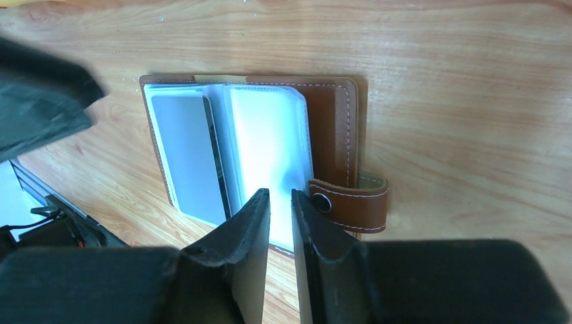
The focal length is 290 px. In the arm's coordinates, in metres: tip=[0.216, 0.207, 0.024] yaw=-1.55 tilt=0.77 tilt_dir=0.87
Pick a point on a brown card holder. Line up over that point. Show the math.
Brown card holder: at (352, 190)
Where the gripper would land: (280, 189)
Gap right in the picture ~ 0.042 m
Gap up in the picture ~ 0.016 m
Picture right, in the arm's axes = (cos(yaw), sin(yaw)) = (cos(-1.55), sin(-1.55)) = (0.021, -1.000)
Picture up, in the arm's axes = (-sin(yaw), cos(yaw)) = (1.000, 0.021)
Move = gap right * picture right + gap up * picture up = 0.042 * (0.021, -1.000) + 0.016 * (1.000, 0.021) = (0.017, -0.042) m
Target = tip + move = (0.216, 0.207) + (0.017, -0.042) = (0.233, 0.165) m
Distance to move = sqrt(0.017**2 + (-0.042)**2) = 0.045 m
Lined up to begin with (within 0.02 m)? 0.045 >= 0.02, so no
